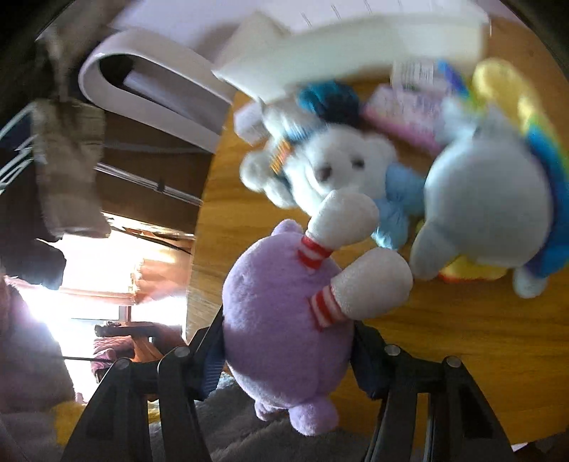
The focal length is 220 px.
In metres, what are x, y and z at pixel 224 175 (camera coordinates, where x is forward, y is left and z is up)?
(0.269, 0.080, 0.092)

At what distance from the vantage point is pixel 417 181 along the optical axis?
11.7 centimetres

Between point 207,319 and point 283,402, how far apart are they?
0.641 ft

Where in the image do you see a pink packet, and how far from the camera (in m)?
(402,113), 0.139 m

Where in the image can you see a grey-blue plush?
(487, 210)

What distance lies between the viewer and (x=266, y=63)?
0.567 ft

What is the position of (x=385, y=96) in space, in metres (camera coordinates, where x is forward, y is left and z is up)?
(0.150, -0.090, 0.135)

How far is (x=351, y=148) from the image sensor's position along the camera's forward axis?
0.12m

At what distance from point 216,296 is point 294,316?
0.18 m

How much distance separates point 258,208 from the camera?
9.00 inches

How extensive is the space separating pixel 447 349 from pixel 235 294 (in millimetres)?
152

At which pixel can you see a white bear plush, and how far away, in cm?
[338, 166], 12.2 cm

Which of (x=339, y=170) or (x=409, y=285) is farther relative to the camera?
(x=339, y=170)

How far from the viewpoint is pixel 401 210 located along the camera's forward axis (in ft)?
0.42

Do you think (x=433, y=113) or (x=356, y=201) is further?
(x=433, y=113)

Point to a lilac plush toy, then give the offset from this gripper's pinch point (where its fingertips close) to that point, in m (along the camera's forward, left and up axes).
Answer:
(280, 320), offset (-0.050, 0.003, 0.009)

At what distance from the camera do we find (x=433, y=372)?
0.06 meters

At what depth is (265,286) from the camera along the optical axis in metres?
0.09

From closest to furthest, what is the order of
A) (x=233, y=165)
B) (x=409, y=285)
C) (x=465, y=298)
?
(x=409, y=285)
(x=465, y=298)
(x=233, y=165)

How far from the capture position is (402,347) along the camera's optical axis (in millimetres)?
135
